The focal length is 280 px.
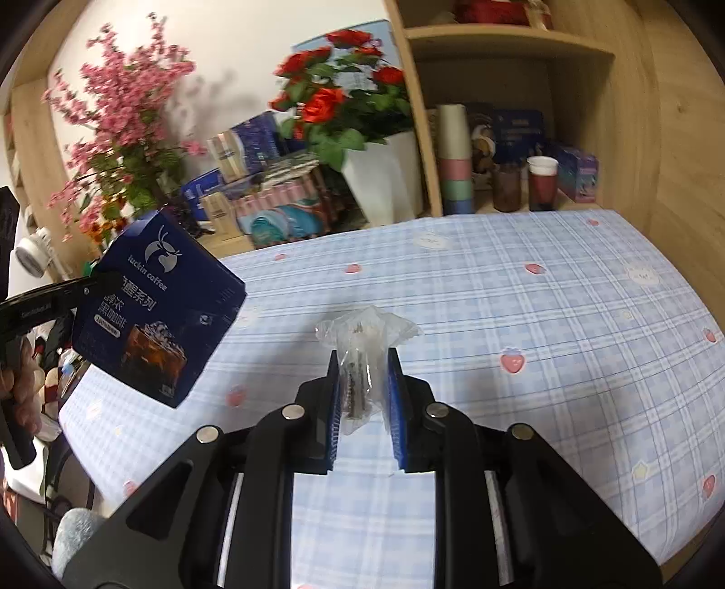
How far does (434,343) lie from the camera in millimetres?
281

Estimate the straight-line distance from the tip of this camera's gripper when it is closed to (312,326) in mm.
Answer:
228

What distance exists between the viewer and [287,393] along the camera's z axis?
27.4cm

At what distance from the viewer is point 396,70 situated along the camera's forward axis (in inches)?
15.19

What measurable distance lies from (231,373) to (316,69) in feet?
1.542

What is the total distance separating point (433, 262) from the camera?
39.7 cm

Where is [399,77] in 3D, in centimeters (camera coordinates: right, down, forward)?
(6.6, -38.2, 39.2)

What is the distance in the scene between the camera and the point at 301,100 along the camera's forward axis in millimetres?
380

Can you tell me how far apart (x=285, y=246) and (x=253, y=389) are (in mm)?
356

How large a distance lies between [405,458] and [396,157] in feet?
1.642

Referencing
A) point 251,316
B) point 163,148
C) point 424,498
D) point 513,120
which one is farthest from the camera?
point 163,148

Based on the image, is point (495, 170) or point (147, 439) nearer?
point (147, 439)

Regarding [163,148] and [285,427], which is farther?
[163,148]

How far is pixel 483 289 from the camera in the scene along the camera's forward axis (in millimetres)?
325

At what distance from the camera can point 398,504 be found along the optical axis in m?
0.163

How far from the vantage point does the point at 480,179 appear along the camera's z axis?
619 millimetres

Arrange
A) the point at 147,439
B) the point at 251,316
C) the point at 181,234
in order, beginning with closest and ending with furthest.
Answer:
the point at 181,234, the point at 147,439, the point at 251,316

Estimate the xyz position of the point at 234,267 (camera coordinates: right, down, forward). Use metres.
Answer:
(-0.283, -0.051, 0.566)

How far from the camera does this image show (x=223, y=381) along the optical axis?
1.000 feet

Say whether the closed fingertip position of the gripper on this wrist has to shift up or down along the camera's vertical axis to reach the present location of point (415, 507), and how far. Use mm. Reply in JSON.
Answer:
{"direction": "down", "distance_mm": 124}

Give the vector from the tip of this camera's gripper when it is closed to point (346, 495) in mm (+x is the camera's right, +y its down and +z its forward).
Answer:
(-14, 125, 47)

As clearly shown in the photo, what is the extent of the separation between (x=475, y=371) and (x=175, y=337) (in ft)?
0.927

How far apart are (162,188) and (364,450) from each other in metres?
1.201

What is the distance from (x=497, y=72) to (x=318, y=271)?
71.8 cm

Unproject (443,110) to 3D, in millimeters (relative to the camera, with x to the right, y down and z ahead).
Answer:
(144, -321, 410)

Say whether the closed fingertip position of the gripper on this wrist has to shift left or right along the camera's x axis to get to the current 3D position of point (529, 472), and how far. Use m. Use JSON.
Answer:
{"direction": "right", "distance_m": 0.038}

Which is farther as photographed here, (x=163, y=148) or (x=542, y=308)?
(x=163, y=148)
